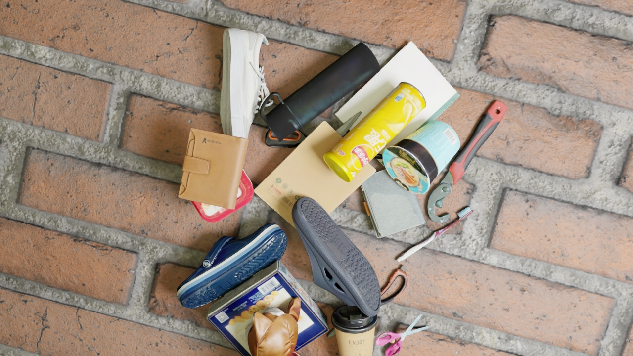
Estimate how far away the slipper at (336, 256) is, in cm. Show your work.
Opposite edges: (292, 211), (377, 311)
Actual size across the line of sight ~ 26.2 cm
Apparent size = sqrt((377 - 292)**2 + (311 - 211)**2) = 131 px
Focal length ~ 450 px
Depth = focal length * actual size / apparent size = 450 * 26.2 / 131 = 90.0 cm
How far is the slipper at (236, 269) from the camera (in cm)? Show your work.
Opposite edges: (176, 295), (281, 228)
Actual size across the line of sight ~ 25.5 cm
Apparent size = sqrt((281 - 176)**2 + (295 - 228)**2) = 125 px
Depth = focal length * actual size / apparent size = 450 * 25.5 / 125 = 91.8 cm
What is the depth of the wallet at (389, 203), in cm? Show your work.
Opposite edges: (380, 170), (401, 231)
Actual size across the line of sight ~ 13.1 cm
Apparent size = sqrt((401 - 380)**2 + (231 - 170)**2) = 65 px
Depth = focal length * actual size / apparent size = 450 * 13.1 / 65 = 90.7 cm
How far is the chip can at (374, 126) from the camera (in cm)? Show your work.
Opposite edges: (333, 171), (417, 88)
Actual size across the line of sight ~ 22.2 cm
Apparent size = sqrt((417 - 333)**2 + (171 - 88)**2) = 118 px
Depth = focal length * actual size / apparent size = 450 * 22.2 / 118 = 84.7 cm
